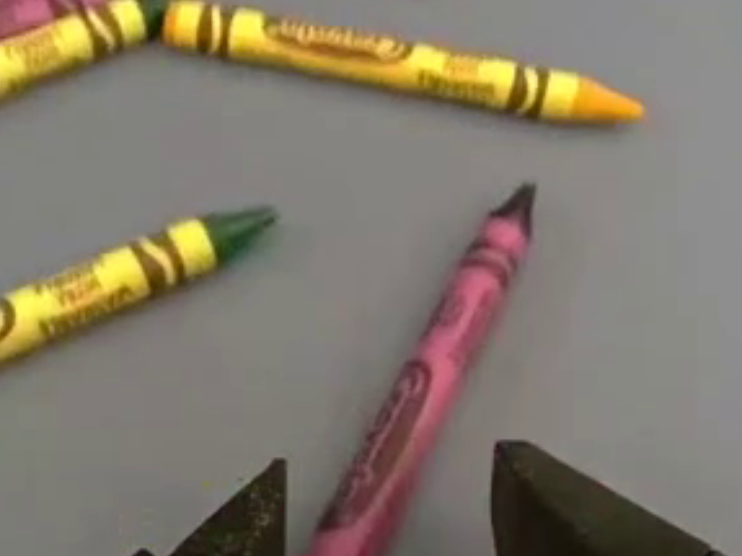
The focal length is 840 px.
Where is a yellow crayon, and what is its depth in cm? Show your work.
Pixel: (236, 32)
Opposite edges: (167, 19), (641, 112)
Size in the image = √((641 − 167)² + (112 − 19)²) = 483 px
Actual size ≈ 9.1 cm
Distance from the camera = focal length × actual size / size in the image = 840 × 9.1 / 483 = 15.8 cm
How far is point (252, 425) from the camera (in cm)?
12.1
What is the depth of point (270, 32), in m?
0.158
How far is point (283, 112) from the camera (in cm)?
15.6
